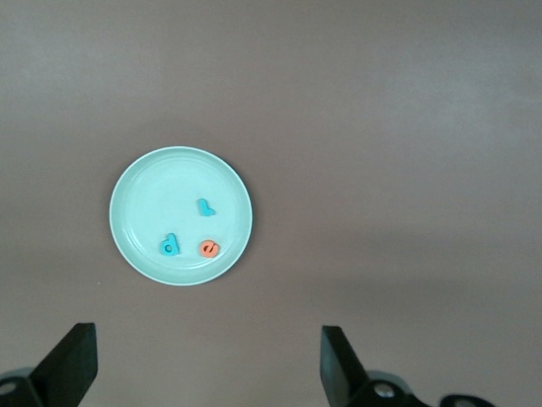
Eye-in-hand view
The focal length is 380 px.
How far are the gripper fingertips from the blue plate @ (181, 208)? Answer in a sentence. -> The distance from the fingertips to the blue plate is 393 mm.
